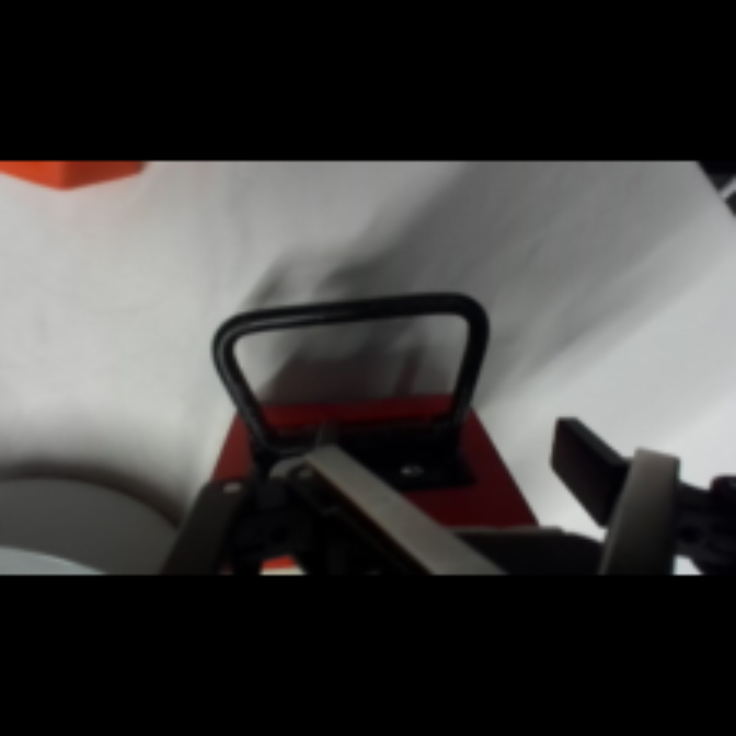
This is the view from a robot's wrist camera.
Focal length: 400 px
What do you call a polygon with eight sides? An octagon
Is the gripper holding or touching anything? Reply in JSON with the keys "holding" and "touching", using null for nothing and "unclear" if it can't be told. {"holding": null, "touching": "unclear"}
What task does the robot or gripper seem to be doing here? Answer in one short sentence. It seems to be reaching toward a red object, perhaps to grasp or move it.
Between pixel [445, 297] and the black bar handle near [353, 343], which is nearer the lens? Pixel [445, 297]
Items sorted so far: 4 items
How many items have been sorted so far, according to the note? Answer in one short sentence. 4 items have been sorted so far.
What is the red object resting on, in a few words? A white or light grey surface
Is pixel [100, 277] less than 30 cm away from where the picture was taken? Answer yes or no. Yes
